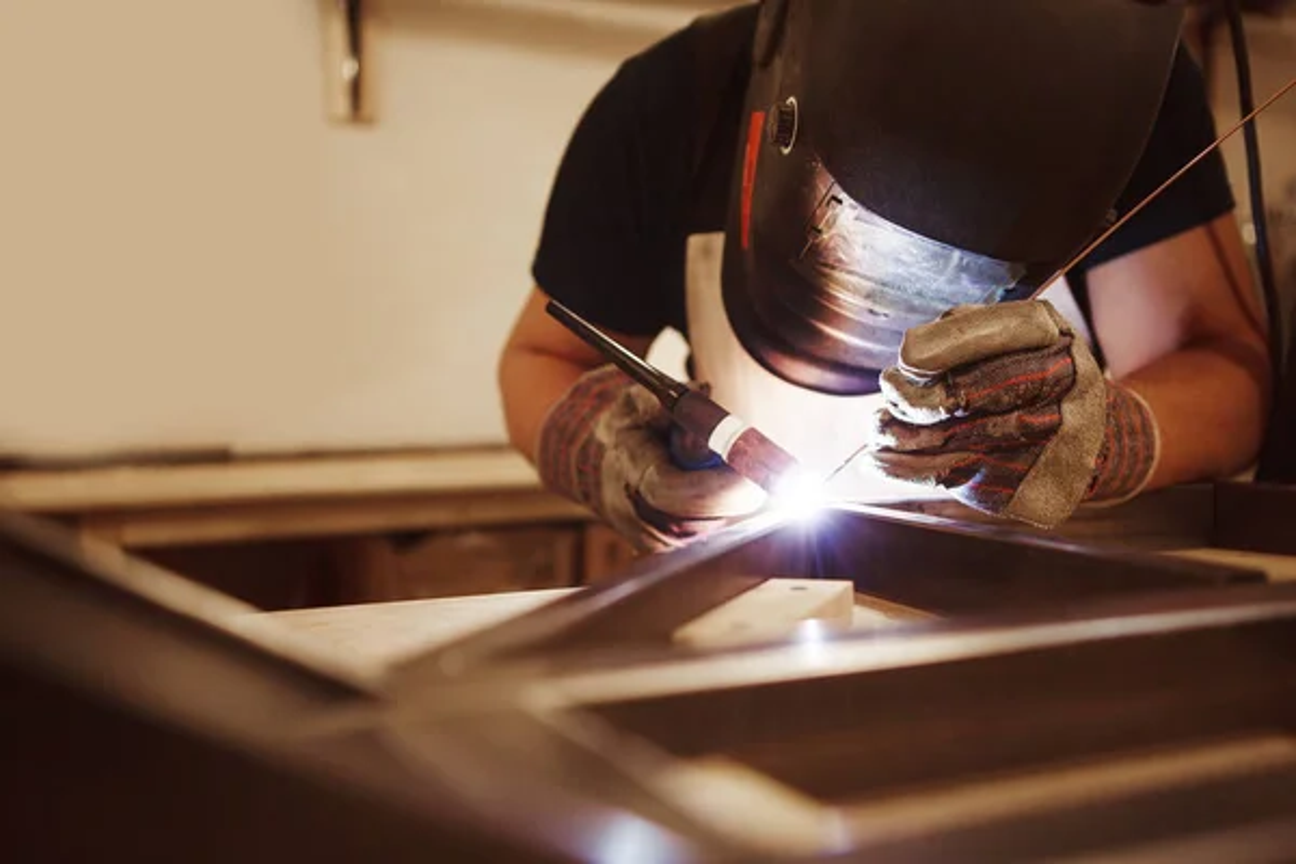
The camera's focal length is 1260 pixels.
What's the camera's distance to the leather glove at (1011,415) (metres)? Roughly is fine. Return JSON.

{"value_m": 0.78}

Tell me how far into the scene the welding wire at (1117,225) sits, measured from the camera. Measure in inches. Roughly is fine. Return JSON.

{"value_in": 31}

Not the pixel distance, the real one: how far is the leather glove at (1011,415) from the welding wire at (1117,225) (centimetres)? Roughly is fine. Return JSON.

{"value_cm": 14}

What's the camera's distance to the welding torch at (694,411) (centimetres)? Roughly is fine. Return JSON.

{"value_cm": 79}

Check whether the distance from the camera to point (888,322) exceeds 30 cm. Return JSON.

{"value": true}

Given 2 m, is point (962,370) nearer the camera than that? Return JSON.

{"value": true}

